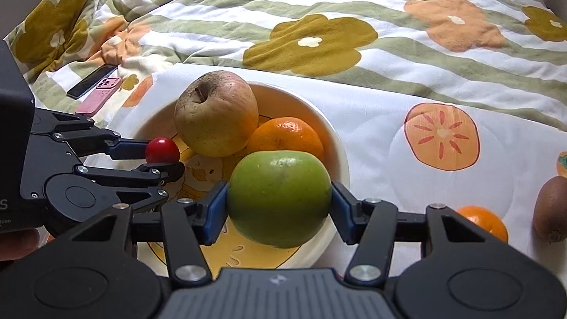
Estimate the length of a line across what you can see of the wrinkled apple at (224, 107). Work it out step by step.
Real size ≈ 7.0 cm
Edges: (188, 146), (248, 83)
Size in pixels = √((248 − 188)² + (146 − 83)²) = 87 px
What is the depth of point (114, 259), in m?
0.055
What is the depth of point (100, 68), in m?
0.749
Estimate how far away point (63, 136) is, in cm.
17.0
